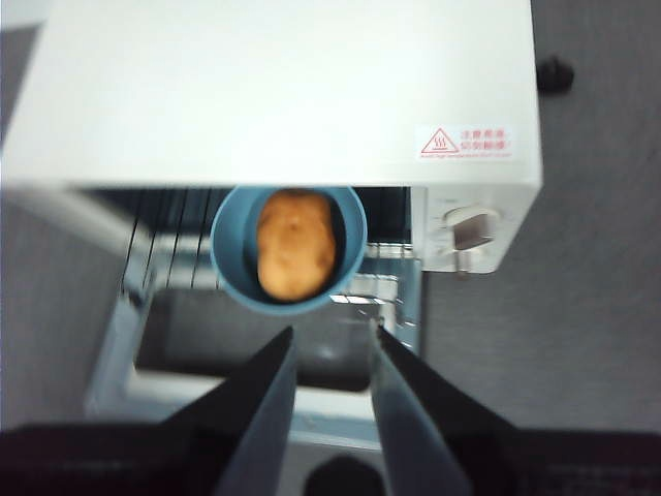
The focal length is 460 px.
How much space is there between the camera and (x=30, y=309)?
0.509 m

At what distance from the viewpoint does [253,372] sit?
99 millimetres

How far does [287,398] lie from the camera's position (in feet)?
0.367

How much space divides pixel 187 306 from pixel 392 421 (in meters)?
0.416

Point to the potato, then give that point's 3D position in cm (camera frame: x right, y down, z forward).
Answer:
(296,243), at (-3.1, -0.2, 33.9)

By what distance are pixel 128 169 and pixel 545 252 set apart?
0.367 meters

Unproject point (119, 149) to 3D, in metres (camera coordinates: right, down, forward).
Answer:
(-0.146, -0.065, 0.312)

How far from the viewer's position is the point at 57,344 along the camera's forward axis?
0.491 meters

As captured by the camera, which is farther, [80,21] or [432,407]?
[80,21]

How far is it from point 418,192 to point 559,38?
368mm

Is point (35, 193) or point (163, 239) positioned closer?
point (35, 193)

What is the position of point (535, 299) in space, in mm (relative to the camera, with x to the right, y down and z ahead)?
(182, 49, 433)

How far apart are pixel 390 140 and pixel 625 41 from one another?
0.396 m

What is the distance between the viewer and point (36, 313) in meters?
0.507

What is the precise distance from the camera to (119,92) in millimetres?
328

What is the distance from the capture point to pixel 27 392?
1.567ft

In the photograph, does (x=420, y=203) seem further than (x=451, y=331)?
No

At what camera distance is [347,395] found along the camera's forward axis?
39.2cm
